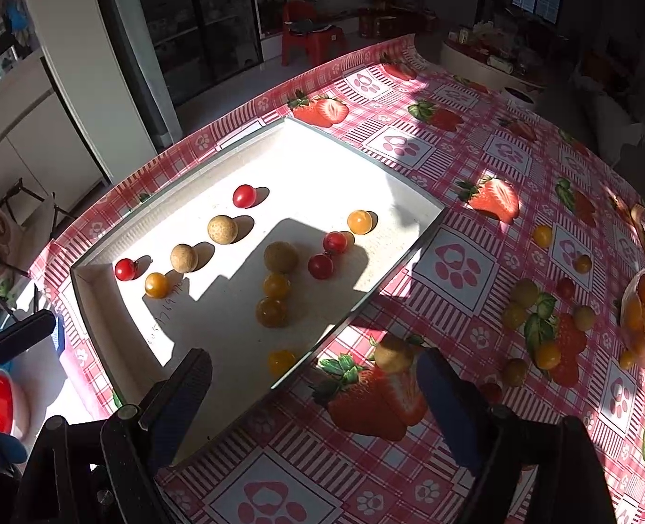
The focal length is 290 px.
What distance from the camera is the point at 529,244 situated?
0.818ft

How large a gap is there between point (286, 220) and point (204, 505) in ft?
0.801

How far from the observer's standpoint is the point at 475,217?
265 mm

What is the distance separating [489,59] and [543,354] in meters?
1.721

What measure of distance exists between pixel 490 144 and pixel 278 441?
0.437 meters

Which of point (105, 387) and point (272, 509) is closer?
point (272, 509)

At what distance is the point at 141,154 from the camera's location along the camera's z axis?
113.7 cm

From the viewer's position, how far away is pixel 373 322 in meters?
0.211

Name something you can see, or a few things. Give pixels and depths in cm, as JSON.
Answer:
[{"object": "white tray", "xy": [85, 302], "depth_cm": 19.3}]

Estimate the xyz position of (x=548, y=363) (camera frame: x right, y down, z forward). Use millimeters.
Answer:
(183, 78, 169)

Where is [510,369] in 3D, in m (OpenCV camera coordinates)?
(0.141, 0.078, 0.172)

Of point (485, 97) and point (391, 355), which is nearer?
point (391, 355)

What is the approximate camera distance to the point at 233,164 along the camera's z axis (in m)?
0.286

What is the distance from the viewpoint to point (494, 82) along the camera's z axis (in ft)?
3.838

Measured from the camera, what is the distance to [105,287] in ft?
0.724

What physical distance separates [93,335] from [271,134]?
0.266m

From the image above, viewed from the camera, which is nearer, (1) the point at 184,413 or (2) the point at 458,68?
(1) the point at 184,413

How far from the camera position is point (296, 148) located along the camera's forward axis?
30.3 cm
